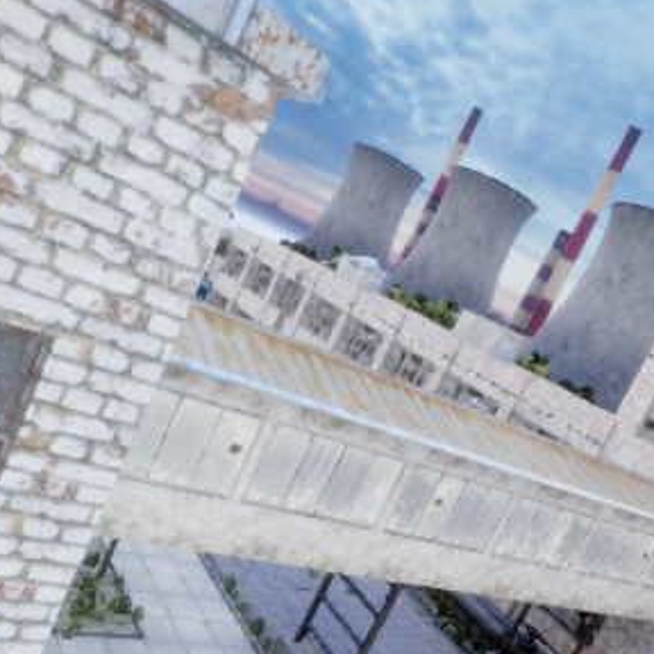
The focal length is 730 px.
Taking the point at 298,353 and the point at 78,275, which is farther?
the point at 298,353

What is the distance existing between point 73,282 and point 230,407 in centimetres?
456

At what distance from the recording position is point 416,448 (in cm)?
1333

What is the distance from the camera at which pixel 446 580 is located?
14883 mm

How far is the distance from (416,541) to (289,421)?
4.30m

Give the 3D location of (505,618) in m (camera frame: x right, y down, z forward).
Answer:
(6.28, 10.31, 23.98)

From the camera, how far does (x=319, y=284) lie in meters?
43.5

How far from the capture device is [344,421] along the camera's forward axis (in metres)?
12.4

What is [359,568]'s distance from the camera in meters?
13.6

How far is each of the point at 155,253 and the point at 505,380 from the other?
78.7ft

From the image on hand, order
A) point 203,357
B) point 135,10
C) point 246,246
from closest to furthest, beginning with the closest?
point 135,10, point 203,357, point 246,246

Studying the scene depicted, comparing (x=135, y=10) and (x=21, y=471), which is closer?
(x=135, y=10)

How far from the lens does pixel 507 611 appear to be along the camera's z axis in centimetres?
2510

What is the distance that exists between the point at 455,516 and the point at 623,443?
8153 millimetres

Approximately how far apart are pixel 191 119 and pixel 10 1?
5.43 feet

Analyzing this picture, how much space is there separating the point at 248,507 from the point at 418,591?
662 inches

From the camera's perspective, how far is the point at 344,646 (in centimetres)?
1997

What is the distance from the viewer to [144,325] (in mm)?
7561

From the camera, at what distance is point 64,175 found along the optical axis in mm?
6855

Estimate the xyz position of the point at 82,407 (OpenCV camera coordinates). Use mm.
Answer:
(-2464, 876, 7503)

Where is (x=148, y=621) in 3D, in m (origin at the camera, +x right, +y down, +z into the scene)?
(-4.33, 7.26, 17.17)

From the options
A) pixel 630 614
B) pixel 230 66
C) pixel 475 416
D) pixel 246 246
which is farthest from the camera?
pixel 246 246

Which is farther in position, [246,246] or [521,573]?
[246,246]
